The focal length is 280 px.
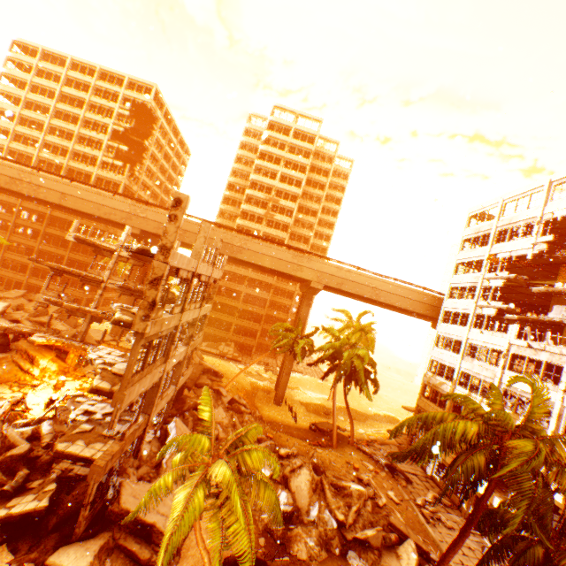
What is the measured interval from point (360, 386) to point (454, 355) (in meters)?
10.5

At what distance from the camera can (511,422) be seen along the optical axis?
10820mm

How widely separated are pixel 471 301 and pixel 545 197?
440 inches

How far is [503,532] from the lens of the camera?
8.69 m

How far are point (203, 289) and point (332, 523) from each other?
17.1m

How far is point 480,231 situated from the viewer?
3178cm

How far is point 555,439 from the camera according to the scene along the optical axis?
10781 mm

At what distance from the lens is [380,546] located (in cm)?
1642

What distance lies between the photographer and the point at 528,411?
462 inches

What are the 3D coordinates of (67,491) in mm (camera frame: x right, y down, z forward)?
(-10713, 10361, 14078)

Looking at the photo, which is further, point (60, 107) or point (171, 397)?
point (60, 107)

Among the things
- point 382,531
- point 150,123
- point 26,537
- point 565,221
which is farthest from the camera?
point 150,123

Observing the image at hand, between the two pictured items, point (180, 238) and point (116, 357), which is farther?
point (180, 238)

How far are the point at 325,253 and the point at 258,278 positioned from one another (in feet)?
69.1

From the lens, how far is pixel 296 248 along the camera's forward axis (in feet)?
119

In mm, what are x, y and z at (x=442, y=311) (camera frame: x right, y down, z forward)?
(19302, 3475, 34219)

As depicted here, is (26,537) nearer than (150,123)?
Yes

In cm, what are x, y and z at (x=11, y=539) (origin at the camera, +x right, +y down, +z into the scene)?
(-1111, 1050, 1160)

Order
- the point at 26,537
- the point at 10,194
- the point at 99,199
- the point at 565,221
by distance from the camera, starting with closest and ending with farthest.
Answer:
the point at 26,537, the point at 565,221, the point at 99,199, the point at 10,194

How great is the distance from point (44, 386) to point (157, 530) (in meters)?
16.3

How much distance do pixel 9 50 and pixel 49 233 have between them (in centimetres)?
3234

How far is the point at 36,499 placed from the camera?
11.9 m

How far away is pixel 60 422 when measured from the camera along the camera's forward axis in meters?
17.5
